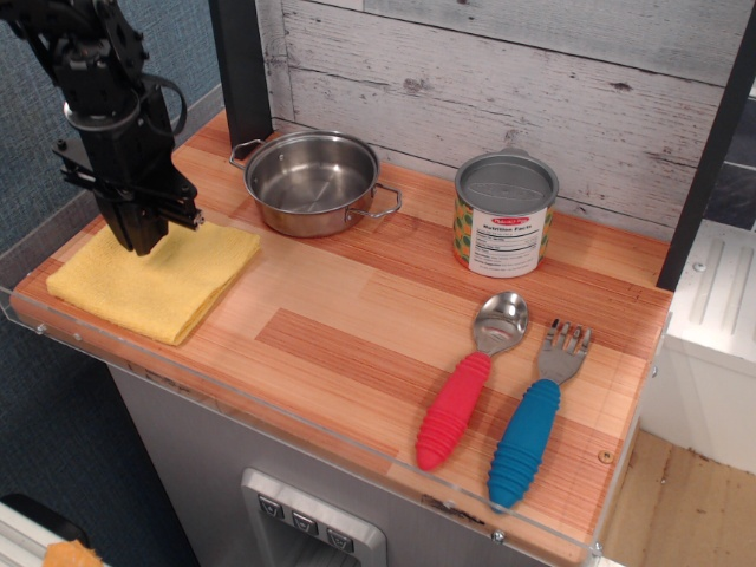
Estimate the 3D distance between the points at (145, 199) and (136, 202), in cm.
0.6
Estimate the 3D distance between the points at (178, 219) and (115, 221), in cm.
4.9
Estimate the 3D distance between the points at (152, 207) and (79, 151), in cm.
5.6
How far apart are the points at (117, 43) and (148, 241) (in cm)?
13.8
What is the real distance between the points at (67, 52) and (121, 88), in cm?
3.1
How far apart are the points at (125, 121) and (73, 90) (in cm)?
3.0
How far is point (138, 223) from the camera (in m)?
0.450
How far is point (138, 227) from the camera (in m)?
0.454
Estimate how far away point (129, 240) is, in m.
0.481
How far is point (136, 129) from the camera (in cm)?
41.6
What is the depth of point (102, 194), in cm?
44.6
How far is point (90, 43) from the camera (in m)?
0.382
